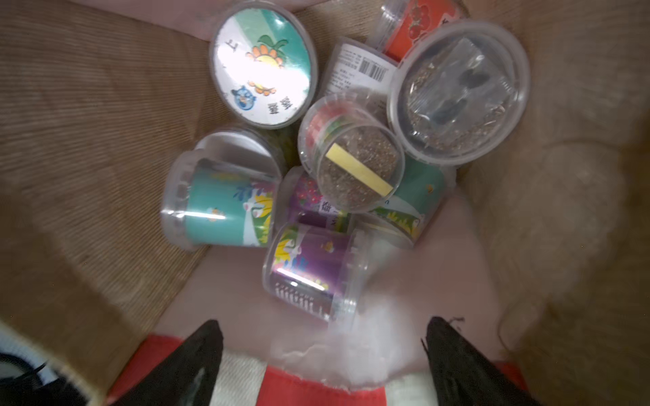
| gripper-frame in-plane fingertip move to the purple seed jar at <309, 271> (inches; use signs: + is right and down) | (-0.4, 0.8) |
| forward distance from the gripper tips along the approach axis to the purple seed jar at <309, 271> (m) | 0.056 |
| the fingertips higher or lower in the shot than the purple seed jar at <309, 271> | lower |
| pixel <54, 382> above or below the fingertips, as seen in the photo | below |
